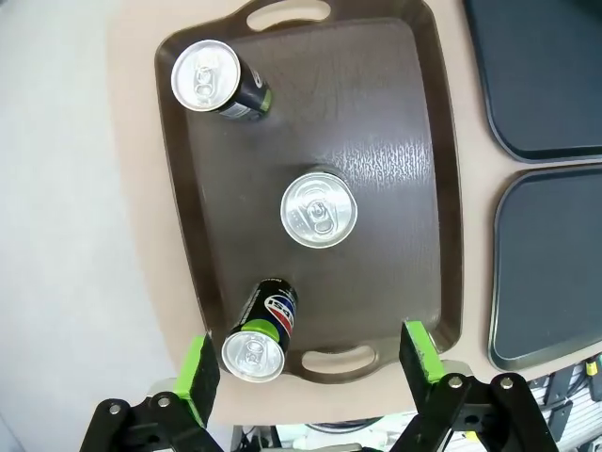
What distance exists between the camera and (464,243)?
34.5 cm

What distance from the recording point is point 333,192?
0.222 metres

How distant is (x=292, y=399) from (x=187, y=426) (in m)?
0.369

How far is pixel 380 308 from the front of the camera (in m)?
0.369

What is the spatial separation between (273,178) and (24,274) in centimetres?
44.4

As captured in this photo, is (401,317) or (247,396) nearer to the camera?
(401,317)

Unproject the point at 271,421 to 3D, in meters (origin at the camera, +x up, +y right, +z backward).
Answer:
(-0.268, -0.041, -0.427)

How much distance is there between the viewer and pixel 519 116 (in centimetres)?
30.7

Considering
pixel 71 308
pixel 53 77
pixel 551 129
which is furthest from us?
pixel 71 308

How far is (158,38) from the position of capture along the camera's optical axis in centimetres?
31.8

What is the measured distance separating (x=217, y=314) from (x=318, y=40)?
31.7cm

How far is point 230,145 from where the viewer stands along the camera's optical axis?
0.340 m

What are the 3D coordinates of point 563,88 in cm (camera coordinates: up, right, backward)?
(16.7, 31.2, -29.1)

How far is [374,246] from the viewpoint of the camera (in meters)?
0.353

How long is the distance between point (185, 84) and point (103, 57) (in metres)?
0.221

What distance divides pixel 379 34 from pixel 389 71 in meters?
0.041

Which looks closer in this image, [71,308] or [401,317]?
[401,317]

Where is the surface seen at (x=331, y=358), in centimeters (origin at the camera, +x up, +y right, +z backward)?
(-15.3, 3.7, -38.7)

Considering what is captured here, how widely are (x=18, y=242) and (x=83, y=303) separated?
0.522 feet

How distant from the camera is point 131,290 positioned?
1.295ft

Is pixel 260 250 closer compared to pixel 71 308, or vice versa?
pixel 260 250

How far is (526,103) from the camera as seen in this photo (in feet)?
0.992

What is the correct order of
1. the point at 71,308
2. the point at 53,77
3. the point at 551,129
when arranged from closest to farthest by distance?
the point at 551,129
the point at 53,77
the point at 71,308
